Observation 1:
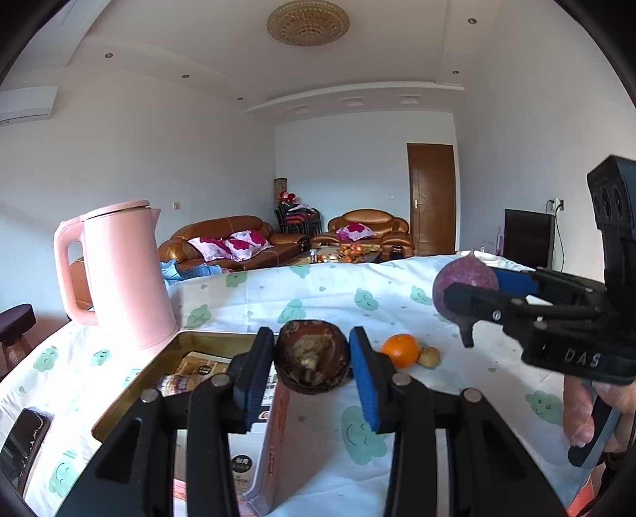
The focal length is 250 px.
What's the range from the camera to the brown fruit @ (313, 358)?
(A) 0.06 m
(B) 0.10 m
B
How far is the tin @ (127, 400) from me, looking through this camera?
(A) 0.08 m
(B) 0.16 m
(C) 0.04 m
B
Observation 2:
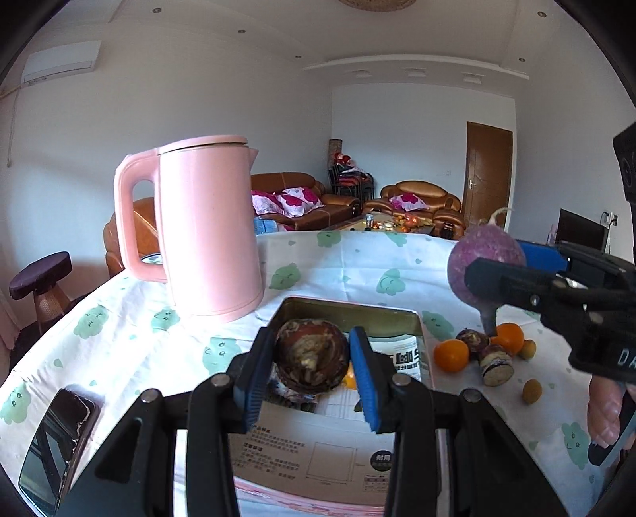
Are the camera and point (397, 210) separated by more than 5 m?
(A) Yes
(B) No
B
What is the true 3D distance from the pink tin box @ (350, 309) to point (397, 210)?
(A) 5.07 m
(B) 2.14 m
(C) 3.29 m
C
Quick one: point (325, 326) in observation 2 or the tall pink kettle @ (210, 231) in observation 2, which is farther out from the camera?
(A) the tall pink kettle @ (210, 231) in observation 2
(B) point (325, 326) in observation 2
A
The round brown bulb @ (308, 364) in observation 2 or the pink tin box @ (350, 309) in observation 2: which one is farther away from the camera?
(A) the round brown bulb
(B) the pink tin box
B
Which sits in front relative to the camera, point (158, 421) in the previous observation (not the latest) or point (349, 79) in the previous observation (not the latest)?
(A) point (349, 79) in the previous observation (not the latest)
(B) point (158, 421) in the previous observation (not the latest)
B
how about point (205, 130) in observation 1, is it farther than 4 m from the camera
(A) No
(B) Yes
A
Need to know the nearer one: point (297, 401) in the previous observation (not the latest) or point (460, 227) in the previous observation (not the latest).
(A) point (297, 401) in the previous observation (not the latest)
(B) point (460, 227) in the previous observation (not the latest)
A
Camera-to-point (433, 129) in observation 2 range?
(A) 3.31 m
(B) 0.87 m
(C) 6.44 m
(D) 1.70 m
A
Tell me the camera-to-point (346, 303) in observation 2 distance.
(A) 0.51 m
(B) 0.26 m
B
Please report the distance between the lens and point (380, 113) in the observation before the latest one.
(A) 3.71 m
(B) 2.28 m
A
